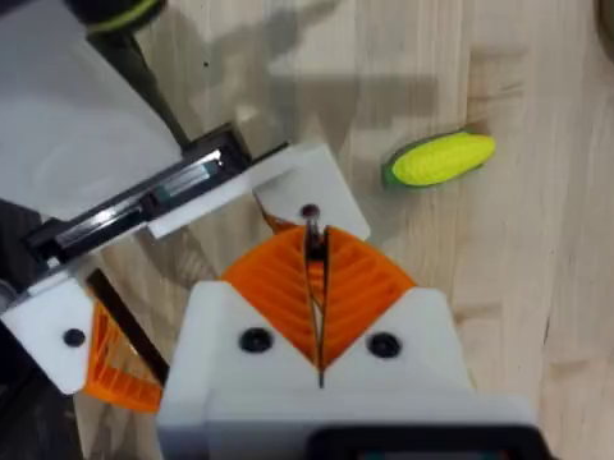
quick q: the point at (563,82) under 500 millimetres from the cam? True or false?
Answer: True
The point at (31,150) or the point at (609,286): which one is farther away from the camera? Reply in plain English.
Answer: My answer is the point at (609,286).
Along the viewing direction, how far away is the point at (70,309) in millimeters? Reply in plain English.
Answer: Roughly 224 millimetres from the viewpoint.
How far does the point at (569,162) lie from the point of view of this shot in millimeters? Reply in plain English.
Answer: Somewhere near 393 millimetres.
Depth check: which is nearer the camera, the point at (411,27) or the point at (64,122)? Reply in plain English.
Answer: The point at (64,122) is the nearer one.
